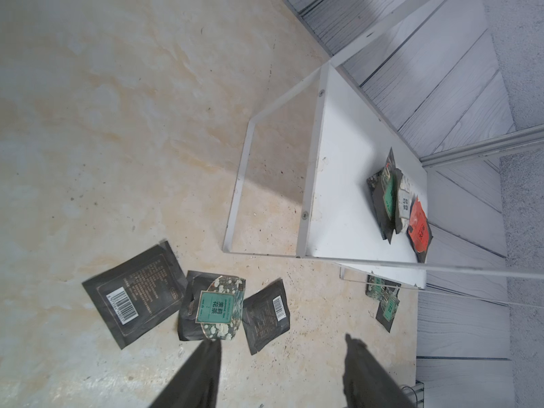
The sideways correction needed to align the end effector with the black barcode tea bag at (136,293) is 15.5 cm to the left.
